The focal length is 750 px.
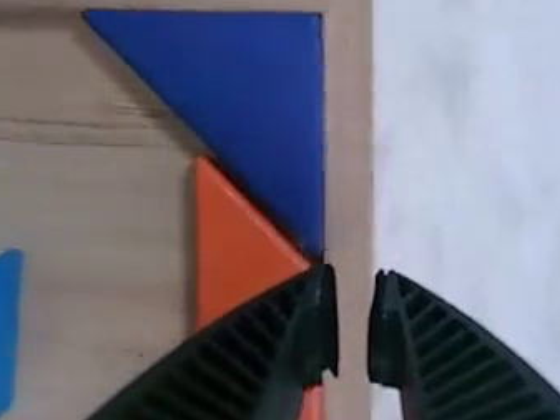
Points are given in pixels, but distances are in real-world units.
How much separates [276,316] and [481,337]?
3.1cm

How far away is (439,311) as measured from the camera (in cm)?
11.3

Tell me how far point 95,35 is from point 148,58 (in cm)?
1.3

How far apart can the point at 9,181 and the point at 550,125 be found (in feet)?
0.357

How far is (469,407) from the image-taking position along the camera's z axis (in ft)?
0.300

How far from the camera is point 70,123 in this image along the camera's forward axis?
0.154 metres

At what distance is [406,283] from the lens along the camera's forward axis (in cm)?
12.1

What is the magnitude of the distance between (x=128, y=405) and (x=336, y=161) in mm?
67

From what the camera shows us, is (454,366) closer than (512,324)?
Yes

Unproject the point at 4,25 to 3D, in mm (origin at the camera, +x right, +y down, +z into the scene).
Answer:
(-54, -37, 155)

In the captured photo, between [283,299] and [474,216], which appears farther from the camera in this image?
[474,216]

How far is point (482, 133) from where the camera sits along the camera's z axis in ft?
0.477

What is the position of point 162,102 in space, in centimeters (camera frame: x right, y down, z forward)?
(-2.3, -2.2, 15.2)

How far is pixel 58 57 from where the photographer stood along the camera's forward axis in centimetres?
15.4

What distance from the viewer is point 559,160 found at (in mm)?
144

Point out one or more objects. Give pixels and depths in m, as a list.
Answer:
- dark blue triangle [231, 87]: 0.146 m

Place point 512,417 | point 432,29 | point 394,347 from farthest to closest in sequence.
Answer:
1. point 432,29
2. point 394,347
3. point 512,417

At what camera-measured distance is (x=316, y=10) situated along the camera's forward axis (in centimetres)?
14.4
